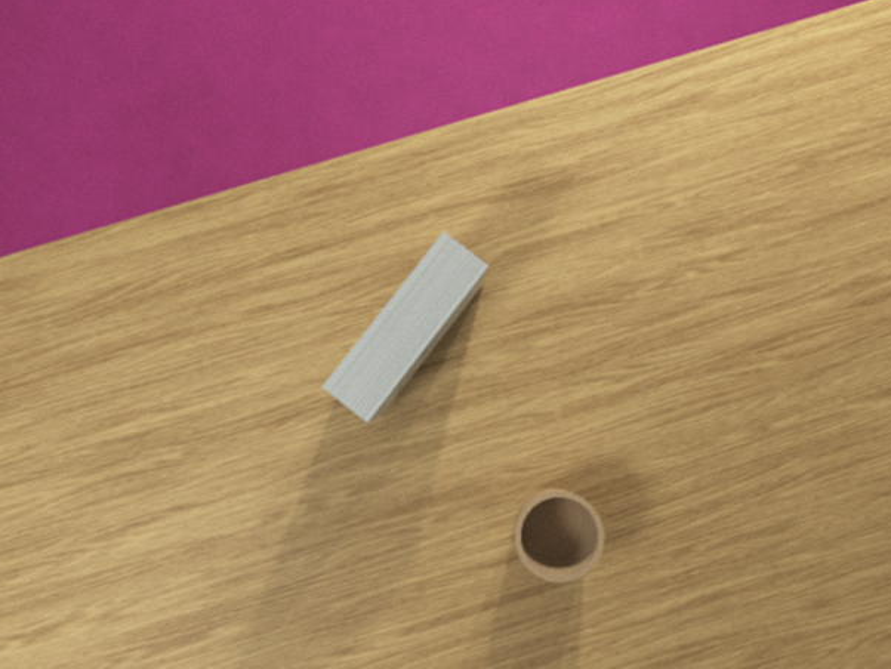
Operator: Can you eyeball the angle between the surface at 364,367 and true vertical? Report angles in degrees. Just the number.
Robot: 90
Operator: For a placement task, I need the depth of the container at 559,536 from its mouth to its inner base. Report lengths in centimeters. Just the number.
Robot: 4.5
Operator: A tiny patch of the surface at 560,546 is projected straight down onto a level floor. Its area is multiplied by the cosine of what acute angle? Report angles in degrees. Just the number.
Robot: 1
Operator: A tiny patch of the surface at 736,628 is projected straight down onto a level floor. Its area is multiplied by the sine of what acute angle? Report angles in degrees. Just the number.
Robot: 90
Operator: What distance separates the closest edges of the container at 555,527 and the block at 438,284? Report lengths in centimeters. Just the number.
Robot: 13.7
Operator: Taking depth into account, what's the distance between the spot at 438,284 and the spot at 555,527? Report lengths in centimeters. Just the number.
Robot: 23.5
